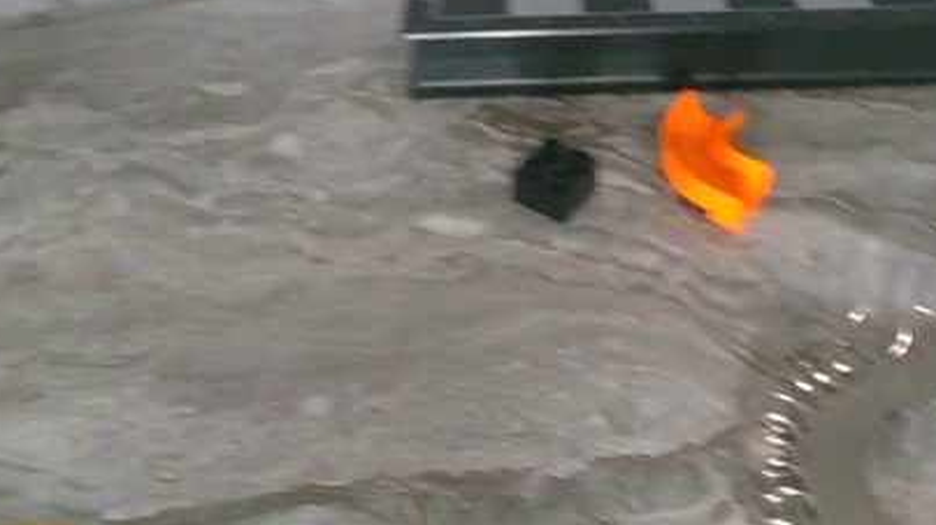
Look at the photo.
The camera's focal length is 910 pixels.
- Looking at the picture, what's the actual width of the black cube?
- 1.4 inches
- Can you tell how far the black cube is from the camera?
- 17.2 inches
